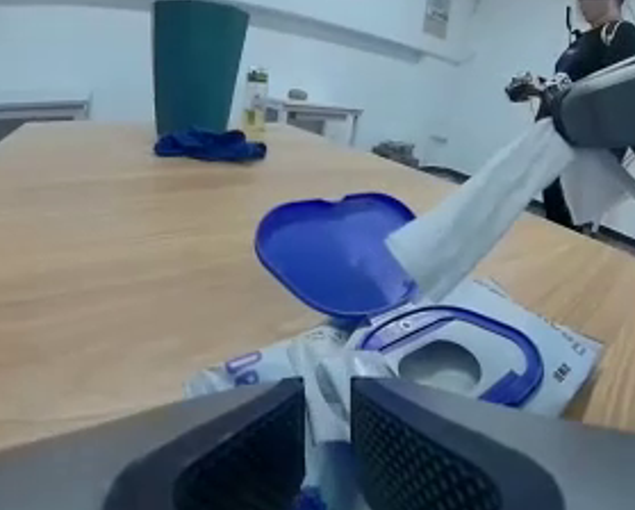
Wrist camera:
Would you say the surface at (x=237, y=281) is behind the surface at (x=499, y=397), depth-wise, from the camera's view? Yep.
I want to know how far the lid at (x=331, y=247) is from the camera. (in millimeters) 192
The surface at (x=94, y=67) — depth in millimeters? 1963
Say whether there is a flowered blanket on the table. No, there isn't one.
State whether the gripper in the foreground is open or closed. The gripper is mostly closed, with its jaws pinching part of the packet.
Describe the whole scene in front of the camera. A packet of wipes with its blue lid flipped open lies on a light wooden table, and a white wipe is held by a gripper on the right. Another gripper's dark jaws are in the foreground, at the packet. Farther back are a dark green container, a crumpled blue cloth and a bottle, with a person in dark clothing at the upper right.
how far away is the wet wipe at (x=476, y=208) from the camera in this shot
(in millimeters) 136
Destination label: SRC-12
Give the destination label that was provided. SRC-12
